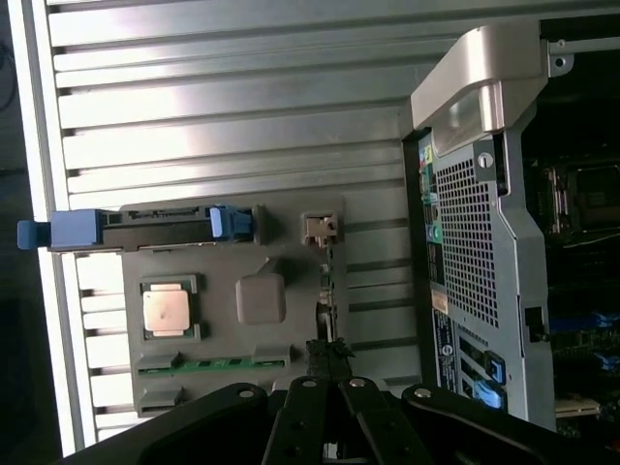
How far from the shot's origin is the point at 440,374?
1.207 ft

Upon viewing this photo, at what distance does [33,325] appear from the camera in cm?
123.6

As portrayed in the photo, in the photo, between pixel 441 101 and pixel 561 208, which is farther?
pixel 561 208

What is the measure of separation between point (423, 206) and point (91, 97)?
13.43 inches

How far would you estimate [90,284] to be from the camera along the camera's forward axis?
1.235ft

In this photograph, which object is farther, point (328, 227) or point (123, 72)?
point (123, 72)

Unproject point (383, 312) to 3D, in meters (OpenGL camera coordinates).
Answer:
(0.074, -0.075, -0.380)

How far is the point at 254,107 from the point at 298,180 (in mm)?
84

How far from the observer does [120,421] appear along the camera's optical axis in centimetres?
38.2

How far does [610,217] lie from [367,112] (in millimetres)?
252

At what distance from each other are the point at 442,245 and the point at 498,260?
94 mm

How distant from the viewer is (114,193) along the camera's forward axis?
375 mm

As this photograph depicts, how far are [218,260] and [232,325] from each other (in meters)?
0.065

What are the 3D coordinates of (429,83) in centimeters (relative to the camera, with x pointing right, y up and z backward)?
(8.7, 11.1, -27.5)

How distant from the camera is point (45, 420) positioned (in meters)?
1.233

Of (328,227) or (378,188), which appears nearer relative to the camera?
(328,227)

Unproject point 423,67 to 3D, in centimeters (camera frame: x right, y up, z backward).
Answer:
(11.3, 16.7, -37.3)

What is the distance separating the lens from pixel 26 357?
1.236m

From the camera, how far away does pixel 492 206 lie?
232mm

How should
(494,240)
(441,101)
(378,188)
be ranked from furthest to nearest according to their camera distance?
(378,188) → (441,101) → (494,240)

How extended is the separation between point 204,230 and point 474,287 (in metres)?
0.191

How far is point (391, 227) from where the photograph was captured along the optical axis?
0.378 meters

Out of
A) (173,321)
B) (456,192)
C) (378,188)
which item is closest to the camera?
(456,192)
